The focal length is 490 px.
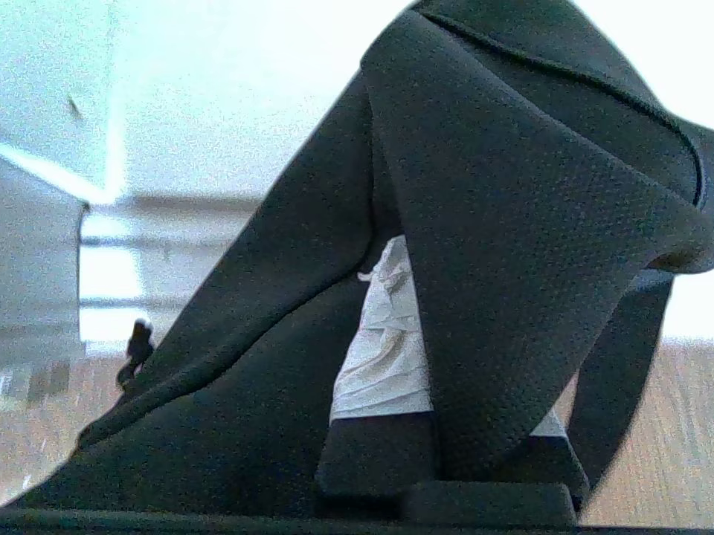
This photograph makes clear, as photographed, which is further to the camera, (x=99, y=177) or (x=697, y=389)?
(x=697, y=389)

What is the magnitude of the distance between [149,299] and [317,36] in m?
0.225

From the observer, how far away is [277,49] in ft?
1.183

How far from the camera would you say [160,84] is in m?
0.347

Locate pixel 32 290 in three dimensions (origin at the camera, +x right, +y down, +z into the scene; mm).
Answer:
(-177, 12, 272)

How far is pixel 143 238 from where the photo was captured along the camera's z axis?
337 millimetres

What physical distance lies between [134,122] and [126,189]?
1.83 inches

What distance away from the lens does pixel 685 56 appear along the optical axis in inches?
16.03

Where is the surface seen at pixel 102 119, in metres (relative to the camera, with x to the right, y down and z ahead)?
(-0.153, -0.089, 0.300)

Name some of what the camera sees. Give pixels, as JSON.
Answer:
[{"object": "black cloth", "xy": [499, 246]}]

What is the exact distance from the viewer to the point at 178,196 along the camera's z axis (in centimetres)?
34.2

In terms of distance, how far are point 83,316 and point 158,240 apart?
69 mm

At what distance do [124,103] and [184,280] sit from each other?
12.8cm

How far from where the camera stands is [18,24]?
224mm

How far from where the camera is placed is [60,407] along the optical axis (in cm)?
37.9

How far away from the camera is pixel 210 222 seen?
34.4 centimetres

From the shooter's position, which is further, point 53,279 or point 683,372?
point 683,372
